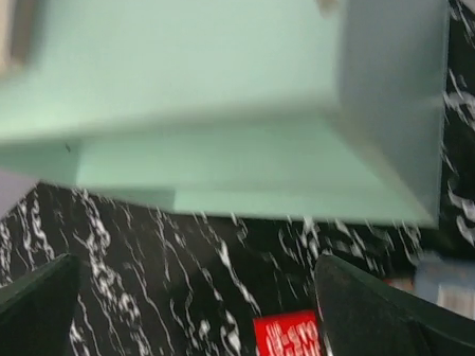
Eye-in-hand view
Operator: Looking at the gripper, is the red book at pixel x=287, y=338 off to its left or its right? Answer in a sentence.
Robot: To bring the tool in line with the red book at pixel x=287, y=338, nudge it right.
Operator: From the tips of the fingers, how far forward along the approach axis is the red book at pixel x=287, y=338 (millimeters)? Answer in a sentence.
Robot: The approach depth from the fingertips to the red book at pixel x=287, y=338 is about 110 millimeters.
